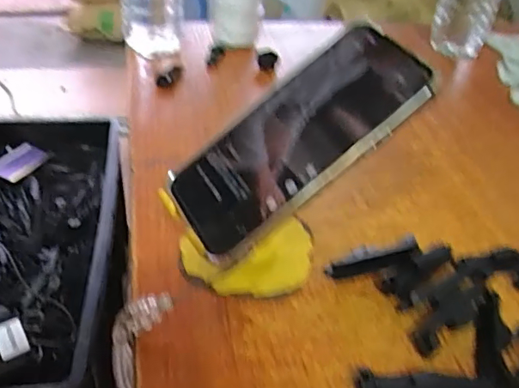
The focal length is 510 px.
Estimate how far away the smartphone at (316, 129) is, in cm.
30.8
